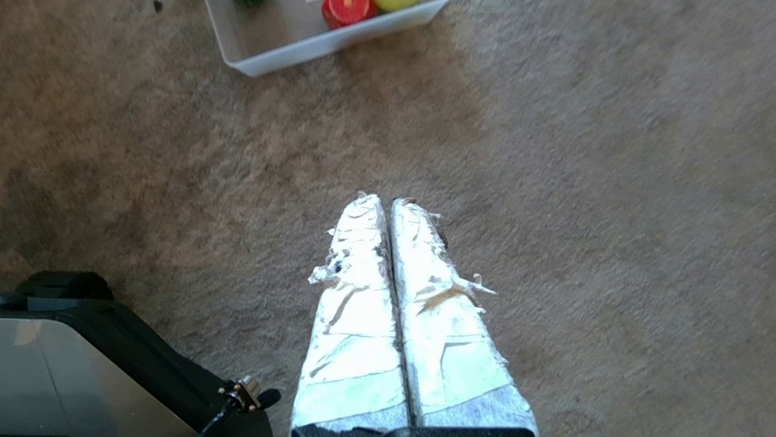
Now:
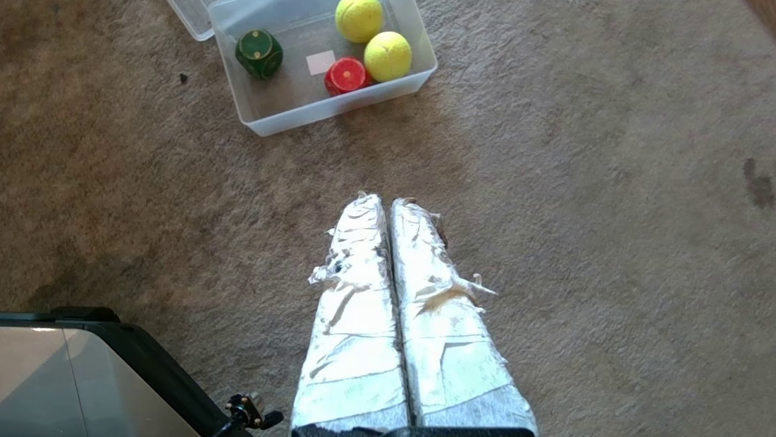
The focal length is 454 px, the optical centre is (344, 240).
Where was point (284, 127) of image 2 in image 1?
[276, 67]
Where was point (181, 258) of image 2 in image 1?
[167, 215]
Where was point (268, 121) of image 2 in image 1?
[257, 61]
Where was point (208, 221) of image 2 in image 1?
[195, 174]
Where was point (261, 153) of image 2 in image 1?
[251, 96]
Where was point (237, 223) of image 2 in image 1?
[227, 176]
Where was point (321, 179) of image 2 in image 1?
[319, 126]
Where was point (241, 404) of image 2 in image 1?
[234, 391]
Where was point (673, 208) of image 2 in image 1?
[710, 160]
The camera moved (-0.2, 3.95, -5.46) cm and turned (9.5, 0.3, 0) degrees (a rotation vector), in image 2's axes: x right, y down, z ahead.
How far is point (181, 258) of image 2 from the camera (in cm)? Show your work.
Same point in image 1: (167, 215)
Lens distortion: small
Without the rotation = (167, 215) rotated by (-9.5, -0.3, 0) degrees = (163, 291)
Shift in y = 291 − 258 = 33 px
Pixels from centre = 291 − 240 = 51 px
Depth = (focal length × move down − pixels from centre × move ahead) / shift = (454 × 3.95 − 51 × (-5.46)) / 33 = (1793.3 − (-278.46)) / 33 = 2071.76 / 33 = 62.8 cm
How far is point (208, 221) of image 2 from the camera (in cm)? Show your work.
Same point in image 1: (195, 174)
Lens distortion: small
Without the rotation = (195, 174) rotated by (-9.5, -0.3, 0) degrees = (194, 250)
Shift in y = 250 − 221 = 29 px
Pixels from centre = 250 − 240 = 10 px
Depth = (focal length × move down − pixels from centre × move ahead) / shift = (454 × 3.95 − 10 × (-5.46)) / 29 = (1793.3 − (-54.6)) / 29 = 1847.9 / 29 = 63.7 cm
